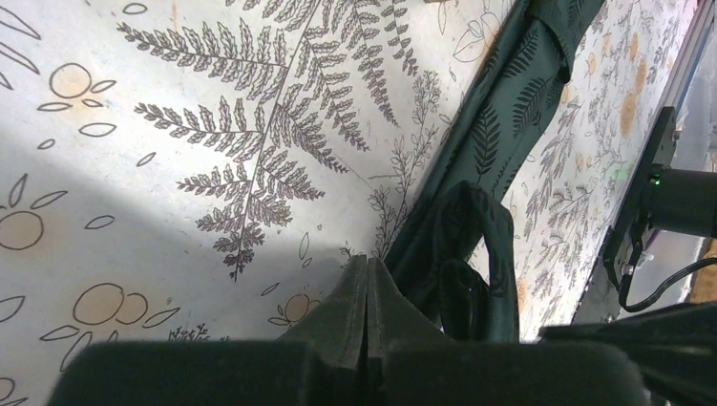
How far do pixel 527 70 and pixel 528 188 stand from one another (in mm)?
75

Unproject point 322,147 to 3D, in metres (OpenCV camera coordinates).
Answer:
(-0.012, -0.019, 0.139)

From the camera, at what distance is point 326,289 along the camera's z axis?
151 millimetres

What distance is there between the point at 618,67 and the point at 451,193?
24.9cm

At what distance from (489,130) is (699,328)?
0.366 ft

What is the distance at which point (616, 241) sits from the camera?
0.373 m

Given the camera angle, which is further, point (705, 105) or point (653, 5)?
point (705, 105)

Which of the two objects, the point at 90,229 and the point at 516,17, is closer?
the point at 90,229

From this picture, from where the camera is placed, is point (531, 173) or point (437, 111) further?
point (531, 173)

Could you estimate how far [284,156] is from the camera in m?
0.130

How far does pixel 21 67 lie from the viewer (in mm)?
86

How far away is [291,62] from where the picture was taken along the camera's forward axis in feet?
0.416

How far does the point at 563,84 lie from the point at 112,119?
232mm

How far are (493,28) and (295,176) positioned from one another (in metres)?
0.129

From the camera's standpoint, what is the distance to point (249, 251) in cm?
12.7

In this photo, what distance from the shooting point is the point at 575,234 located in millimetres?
313

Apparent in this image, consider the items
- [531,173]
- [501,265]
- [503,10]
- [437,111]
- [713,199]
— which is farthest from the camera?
[713,199]

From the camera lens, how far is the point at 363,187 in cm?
15.5

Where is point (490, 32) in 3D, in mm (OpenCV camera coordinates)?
(63, -81, 194)

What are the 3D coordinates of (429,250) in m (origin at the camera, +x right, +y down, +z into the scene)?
(0.030, 0.020, 0.173)

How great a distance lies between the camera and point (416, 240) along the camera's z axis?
17.2cm

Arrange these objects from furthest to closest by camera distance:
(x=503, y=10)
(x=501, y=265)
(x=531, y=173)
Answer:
(x=531, y=173) → (x=503, y=10) → (x=501, y=265)

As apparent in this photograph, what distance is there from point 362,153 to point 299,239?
0.129 feet
